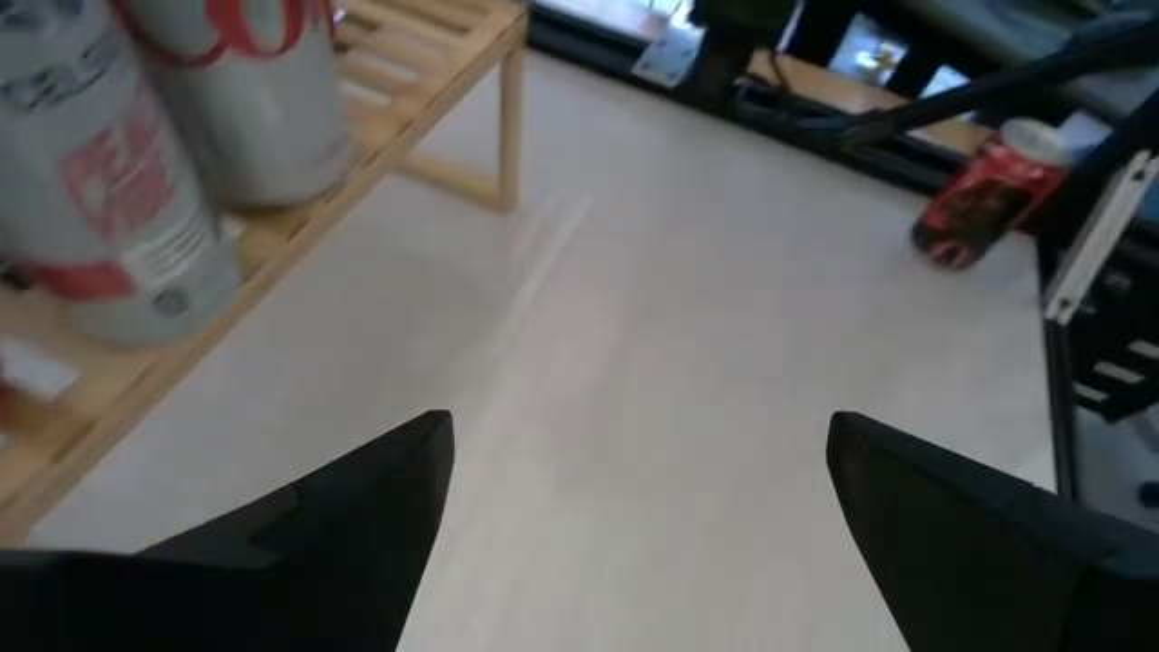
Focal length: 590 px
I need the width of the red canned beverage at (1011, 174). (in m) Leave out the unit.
0.061
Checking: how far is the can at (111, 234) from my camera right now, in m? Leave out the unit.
0.164
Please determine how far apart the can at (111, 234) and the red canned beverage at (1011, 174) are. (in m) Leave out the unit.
0.554
